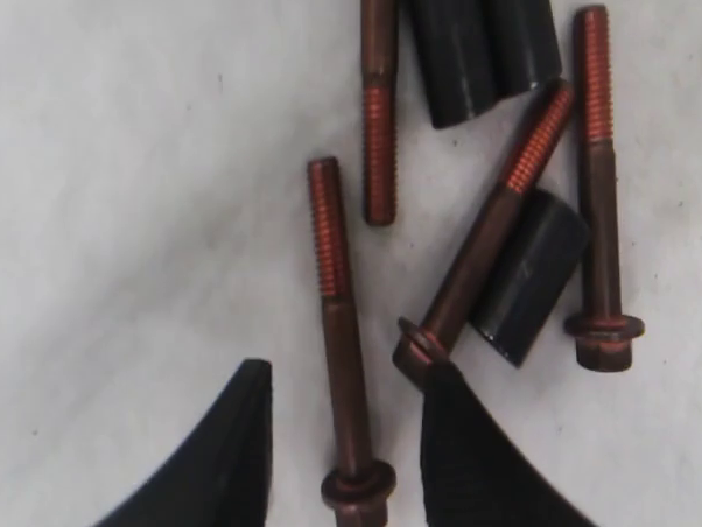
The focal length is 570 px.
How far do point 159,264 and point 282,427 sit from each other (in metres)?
0.053

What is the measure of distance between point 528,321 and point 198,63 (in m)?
0.097

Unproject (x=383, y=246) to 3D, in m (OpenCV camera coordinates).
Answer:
(0.008, -0.004, 0.144)

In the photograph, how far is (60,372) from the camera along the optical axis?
0.136m

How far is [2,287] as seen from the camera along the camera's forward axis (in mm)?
129

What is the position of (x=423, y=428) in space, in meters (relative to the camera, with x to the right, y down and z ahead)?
(0.015, 0.033, 0.118)

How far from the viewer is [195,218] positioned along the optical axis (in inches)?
5.24

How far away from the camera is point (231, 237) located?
0.136 metres

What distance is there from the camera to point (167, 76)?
0.124 m

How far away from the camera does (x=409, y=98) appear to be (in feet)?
0.448

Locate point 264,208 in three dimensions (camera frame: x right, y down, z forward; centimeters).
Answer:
(-2.1, -1.3, 13.5)

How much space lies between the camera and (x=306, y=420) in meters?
0.152

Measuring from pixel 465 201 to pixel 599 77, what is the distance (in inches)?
1.69

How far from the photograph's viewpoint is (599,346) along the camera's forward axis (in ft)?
0.488

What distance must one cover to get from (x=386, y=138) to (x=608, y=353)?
0.258 ft

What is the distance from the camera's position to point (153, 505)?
2.97 inches

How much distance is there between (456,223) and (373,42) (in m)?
0.049

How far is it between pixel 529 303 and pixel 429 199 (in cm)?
3.5
